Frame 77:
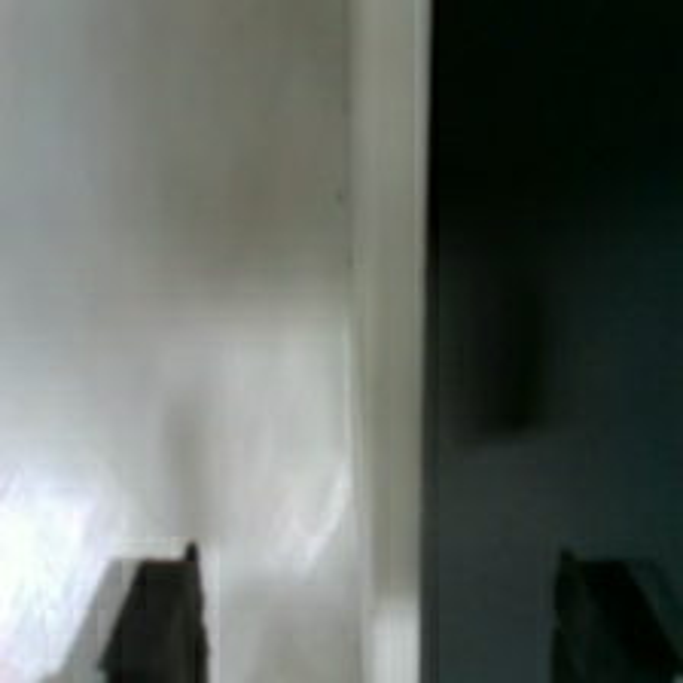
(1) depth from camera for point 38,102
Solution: ~79 mm
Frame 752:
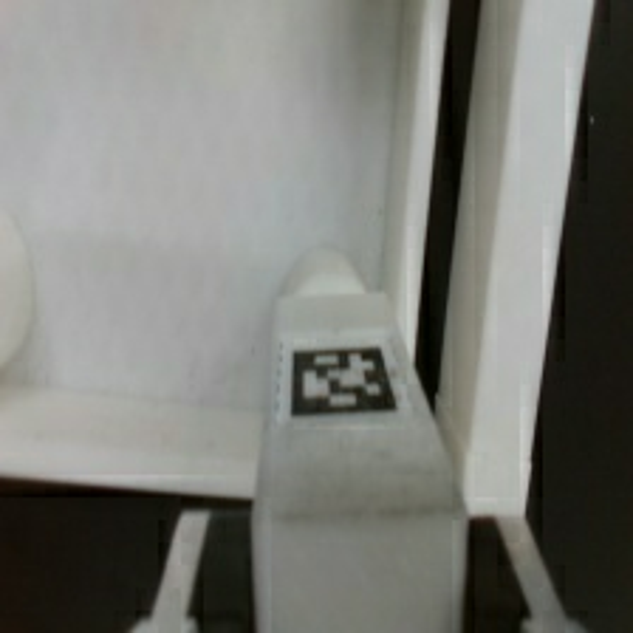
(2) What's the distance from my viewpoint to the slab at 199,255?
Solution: ~149 mm
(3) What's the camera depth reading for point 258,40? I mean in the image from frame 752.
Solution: ~141 mm
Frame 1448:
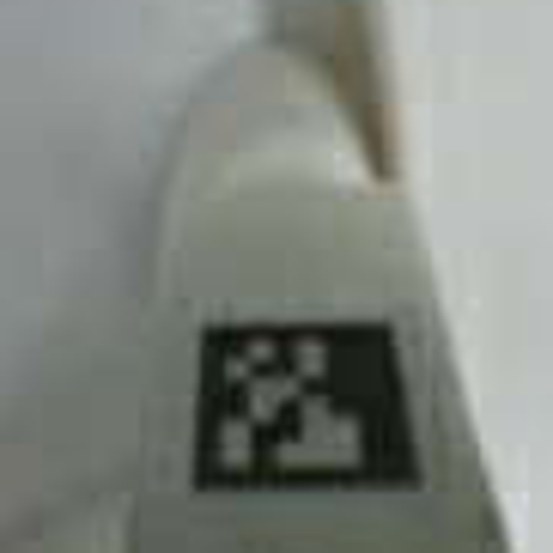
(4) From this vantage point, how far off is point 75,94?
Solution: ~151 mm
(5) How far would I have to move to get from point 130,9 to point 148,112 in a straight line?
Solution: ~10 mm
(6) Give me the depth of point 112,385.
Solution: ~163 mm
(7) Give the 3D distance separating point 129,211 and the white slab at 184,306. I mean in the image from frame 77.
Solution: ~13 mm
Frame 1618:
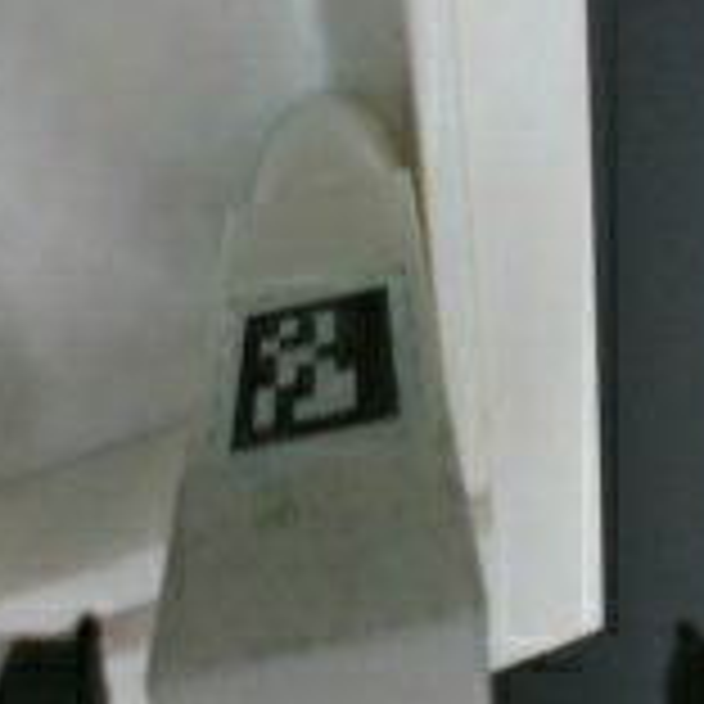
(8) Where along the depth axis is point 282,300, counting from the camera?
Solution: ~99 mm
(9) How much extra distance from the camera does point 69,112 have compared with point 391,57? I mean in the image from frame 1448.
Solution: ~22 mm
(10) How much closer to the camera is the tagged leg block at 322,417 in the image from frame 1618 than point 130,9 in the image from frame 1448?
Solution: 67 mm
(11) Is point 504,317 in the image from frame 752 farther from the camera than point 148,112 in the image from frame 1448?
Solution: no
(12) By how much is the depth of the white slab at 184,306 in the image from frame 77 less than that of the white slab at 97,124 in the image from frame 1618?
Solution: 54 mm
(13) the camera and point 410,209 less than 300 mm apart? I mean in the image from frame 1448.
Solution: yes
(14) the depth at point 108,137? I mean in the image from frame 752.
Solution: ~142 mm
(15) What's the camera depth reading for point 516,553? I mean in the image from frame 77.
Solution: ~109 mm
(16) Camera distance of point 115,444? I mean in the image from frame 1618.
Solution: ~162 mm
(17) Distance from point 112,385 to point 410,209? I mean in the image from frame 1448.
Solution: ~58 mm
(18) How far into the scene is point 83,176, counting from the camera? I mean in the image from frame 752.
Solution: ~143 mm
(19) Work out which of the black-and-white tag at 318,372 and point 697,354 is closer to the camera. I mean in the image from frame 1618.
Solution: the black-and-white tag at 318,372
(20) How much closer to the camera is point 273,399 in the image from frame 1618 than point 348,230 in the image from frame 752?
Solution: 65 mm
